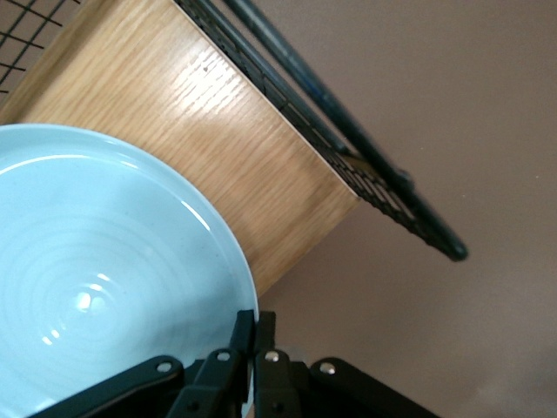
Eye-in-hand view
<question>What depth would a depth sensor at the camera report for the plate seen at (105, 279)?</question>
<answer>6 inches</answer>
<question>How far from the spot at pixel (345, 196) is the plate seen at (105, 279)?</question>
<answer>5 inches</answer>
<question>Estimate depth: the spot at pixel (377, 202).</question>
<answer>6 inches</answer>
<question>Looking at this photo, what's the depth of the spot at pixel (244, 209)?</question>
<answer>7 inches</answer>
<question>Find the distance between the spot at pixel (533, 196) and the camera.</question>
<answer>14 inches</answer>
<question>Could you check which is nearer to the camera, the spot at pixel (178, 384) or the spot at pixel (345, 196)?</question>
<answer>the spot at pixel (178, 384)</answer>
